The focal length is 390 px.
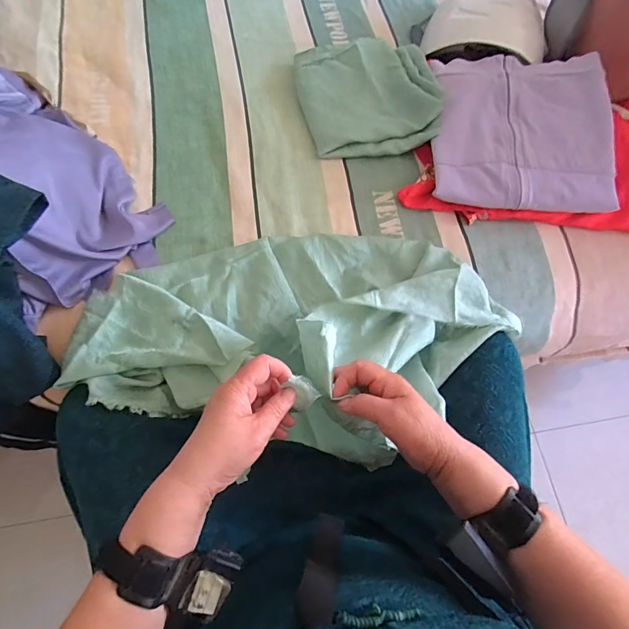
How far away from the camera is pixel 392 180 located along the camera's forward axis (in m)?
0.685

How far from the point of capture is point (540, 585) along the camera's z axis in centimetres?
32.7

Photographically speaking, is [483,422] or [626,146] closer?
[483,422]

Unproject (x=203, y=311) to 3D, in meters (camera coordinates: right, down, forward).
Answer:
(-0.166, -0.004, 0.585)

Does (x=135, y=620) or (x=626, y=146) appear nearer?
(x=135, y=620)

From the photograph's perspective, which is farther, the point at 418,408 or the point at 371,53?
the point at 371,53

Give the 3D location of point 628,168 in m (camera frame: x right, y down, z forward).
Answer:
(0.508, -0.236, 0.633)

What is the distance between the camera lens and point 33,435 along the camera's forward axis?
1.984 ft

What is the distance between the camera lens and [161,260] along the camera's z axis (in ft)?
2.026

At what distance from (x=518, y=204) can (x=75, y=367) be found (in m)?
0.709

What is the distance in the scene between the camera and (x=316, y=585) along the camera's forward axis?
0.318 m

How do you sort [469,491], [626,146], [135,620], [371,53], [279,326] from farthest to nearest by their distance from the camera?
[371,53] > [626,146] > [279,326] > [469,491] > [135,620]

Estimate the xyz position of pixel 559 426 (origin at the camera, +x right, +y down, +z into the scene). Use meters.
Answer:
(0.693, 0.318, 1.108)

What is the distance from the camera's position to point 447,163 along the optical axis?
64.8cm

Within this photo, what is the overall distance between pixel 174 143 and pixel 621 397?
1194 millimetres

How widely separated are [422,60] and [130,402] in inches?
30.49

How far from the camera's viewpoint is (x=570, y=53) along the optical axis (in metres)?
0.718

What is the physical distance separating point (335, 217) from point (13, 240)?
464mm

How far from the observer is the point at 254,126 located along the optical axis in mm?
712

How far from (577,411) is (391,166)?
34.78 inches

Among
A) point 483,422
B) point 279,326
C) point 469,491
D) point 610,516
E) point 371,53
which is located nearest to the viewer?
point 469,491

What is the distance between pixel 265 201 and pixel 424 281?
0.972 feet

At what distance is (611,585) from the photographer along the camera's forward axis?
31.8cm
